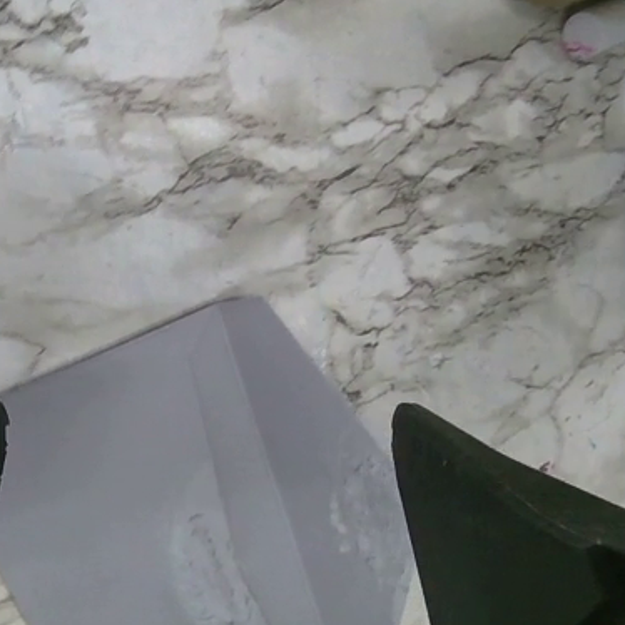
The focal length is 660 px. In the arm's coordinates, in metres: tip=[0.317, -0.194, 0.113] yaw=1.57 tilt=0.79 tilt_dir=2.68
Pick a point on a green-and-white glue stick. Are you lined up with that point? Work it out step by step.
Green-and-white glue stick: pixel (602, 25)
Where the gripper would land if lowered vertically: (97, 342)
Error right in the image: about 0.219 m
Error up in the image: about 0.127 m
Image right, in the arm's axes = (cos(yaw), sin(yaw)) = (cos(1.57), sin(1.57)) = (0.001, 1.000)
Image up, in the arm's axes = (-sin(yaw), cos(yaw)) = (-1.000, 0.001)
Move = error right * image right + error up * image up = 0.219 * (0.001, 1.000) + 0.127 * (-1.000, 0.001) = (-0.127, 0.219) m
Goal = tip + move = (0.317, -0.194) + (-0.127, 0.219) = (0.190, 0.025) m
Length of the move = sqrt((-0.127)^2 + 0.219^2) = 0.253 m
Lined up (within 0.02 m)? 0.253 >= 0.02, so no
